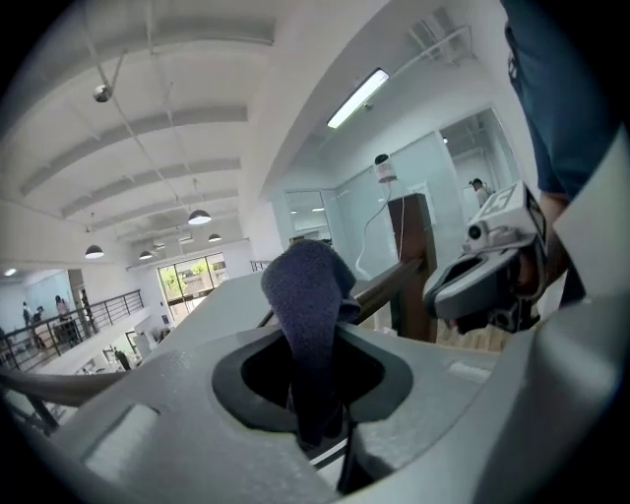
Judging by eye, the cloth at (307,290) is 0.09 m from the camera.
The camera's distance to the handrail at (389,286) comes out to 0.41 m.
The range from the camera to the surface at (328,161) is 3.43 m.
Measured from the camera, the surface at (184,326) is 1.21 m away.
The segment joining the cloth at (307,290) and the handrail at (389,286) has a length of 0.40 m.
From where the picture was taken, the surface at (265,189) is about 2.14 m away.
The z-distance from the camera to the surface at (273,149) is 1.43 m.
